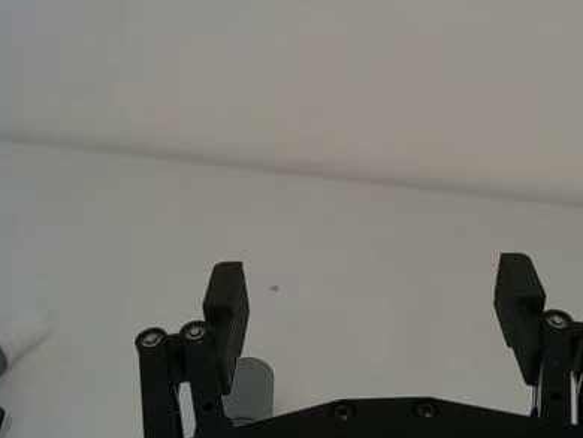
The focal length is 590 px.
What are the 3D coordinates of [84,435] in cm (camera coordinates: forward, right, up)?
(30.3, -10.2, -10.7)

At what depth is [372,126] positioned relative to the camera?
0.475 meters

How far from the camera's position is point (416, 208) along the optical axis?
18.07 inches

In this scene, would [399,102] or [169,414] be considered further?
[399,102]

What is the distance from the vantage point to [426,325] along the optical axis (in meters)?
0.356

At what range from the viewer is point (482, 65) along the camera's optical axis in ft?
1.389

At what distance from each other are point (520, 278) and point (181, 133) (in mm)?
406

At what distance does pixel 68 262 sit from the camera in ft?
1.356

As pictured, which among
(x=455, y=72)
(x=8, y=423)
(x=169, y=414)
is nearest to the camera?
(x=169, y=414)

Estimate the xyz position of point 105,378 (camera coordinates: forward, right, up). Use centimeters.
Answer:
(33.2, -10.0, -8.7)

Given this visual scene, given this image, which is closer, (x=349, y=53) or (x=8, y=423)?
(x=8, y=423)

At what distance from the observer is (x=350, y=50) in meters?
0.443

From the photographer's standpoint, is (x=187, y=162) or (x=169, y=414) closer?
(x=169, y=414)

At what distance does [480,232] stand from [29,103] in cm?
41.1

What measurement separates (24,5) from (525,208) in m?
0.438

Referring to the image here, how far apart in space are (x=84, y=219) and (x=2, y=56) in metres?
0.184

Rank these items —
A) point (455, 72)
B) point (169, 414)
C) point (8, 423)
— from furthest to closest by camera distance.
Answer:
point (455, 72) → point (8, 423) → point (169, 414)

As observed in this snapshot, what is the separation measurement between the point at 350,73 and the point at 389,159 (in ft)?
0.264

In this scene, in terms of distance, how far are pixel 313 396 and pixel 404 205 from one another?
7.70 inches

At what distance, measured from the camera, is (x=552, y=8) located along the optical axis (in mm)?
387

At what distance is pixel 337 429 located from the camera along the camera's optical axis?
0.373ft

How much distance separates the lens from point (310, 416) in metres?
0.118

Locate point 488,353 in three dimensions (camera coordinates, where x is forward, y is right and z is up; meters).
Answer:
(0.335, 0.115, -0.079)
